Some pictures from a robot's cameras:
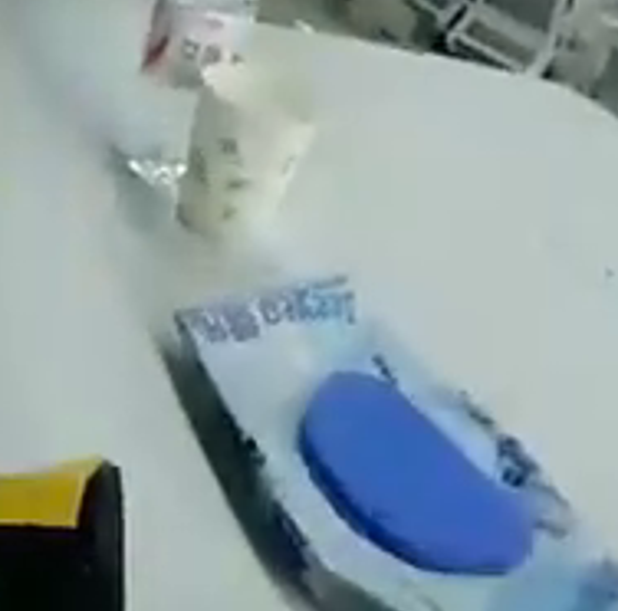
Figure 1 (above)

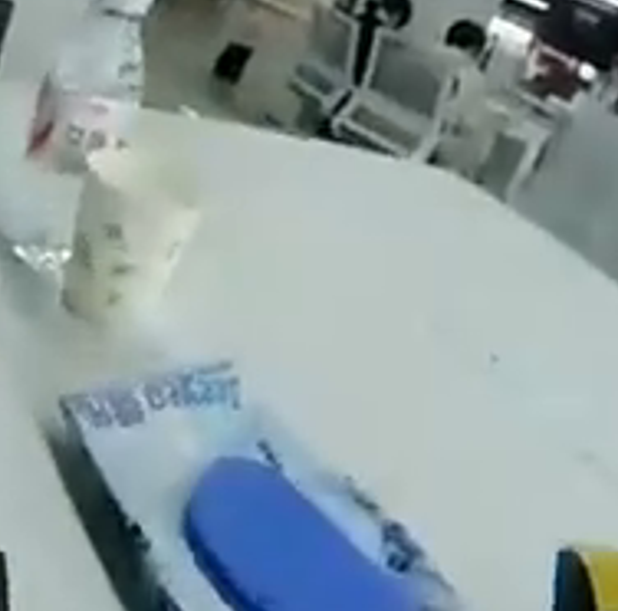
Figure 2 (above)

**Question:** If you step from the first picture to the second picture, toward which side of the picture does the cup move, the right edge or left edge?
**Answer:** left edge

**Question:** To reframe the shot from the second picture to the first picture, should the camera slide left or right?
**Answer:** left

